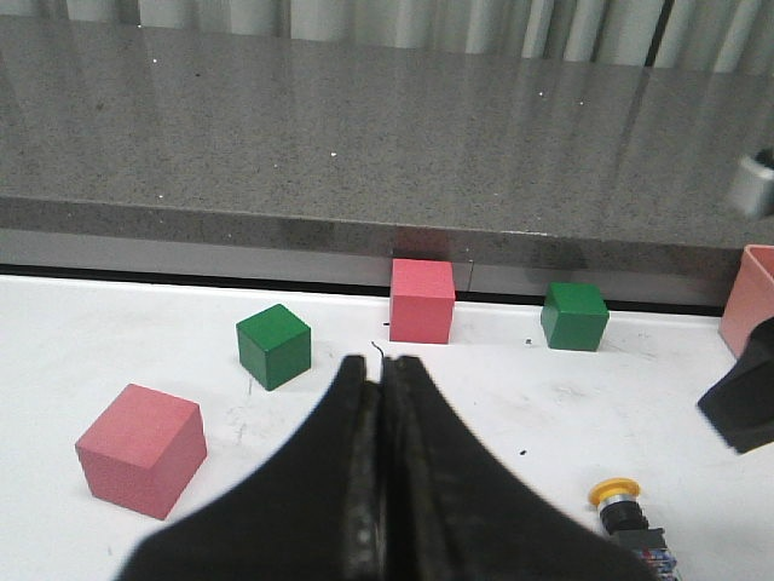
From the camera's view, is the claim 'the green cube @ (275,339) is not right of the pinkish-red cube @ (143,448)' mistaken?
yes

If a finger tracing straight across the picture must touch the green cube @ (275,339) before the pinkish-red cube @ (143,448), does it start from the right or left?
right

